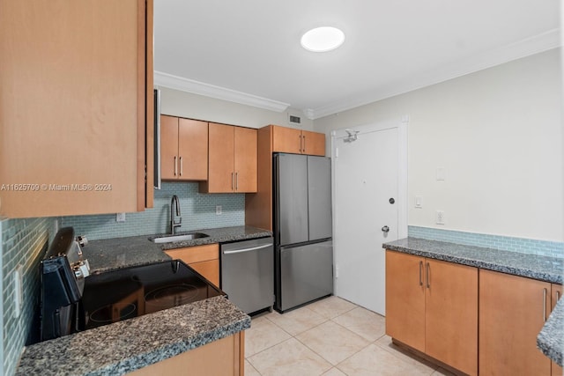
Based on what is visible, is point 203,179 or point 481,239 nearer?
point 481,239

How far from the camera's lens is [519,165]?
207 cm

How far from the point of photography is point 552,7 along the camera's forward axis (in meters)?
1.63

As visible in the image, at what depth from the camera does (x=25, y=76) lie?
0.64 m

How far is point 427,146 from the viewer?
8.56ft

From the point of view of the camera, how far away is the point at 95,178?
2.38 ft

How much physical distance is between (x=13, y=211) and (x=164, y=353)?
1.86 feet

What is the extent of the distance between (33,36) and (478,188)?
111 inches

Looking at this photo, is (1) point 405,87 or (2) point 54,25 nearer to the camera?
(2) point 54,25

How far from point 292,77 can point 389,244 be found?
6.01ft

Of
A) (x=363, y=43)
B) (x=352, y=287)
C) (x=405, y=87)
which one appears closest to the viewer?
(x=363, y=43)

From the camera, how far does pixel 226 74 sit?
103 inches

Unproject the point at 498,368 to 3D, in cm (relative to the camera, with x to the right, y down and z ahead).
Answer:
(142, 118, 177)

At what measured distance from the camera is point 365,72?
8.34ft

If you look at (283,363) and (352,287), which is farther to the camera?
(352,287)

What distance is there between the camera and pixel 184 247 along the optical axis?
7.95 feet

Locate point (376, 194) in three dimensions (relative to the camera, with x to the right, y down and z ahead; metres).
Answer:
(1.06, 0.07, 3.03)

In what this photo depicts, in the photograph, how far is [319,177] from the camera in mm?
3418

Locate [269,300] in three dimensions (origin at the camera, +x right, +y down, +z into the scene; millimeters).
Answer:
(-143, 1258, 3010)

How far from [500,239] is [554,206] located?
1.36ft

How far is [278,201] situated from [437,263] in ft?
5.29

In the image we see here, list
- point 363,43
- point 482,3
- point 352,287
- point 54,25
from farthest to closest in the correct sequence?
point 352,287, point 363,43, point 482,3, point 54,25

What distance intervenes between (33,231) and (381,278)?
2.96 m
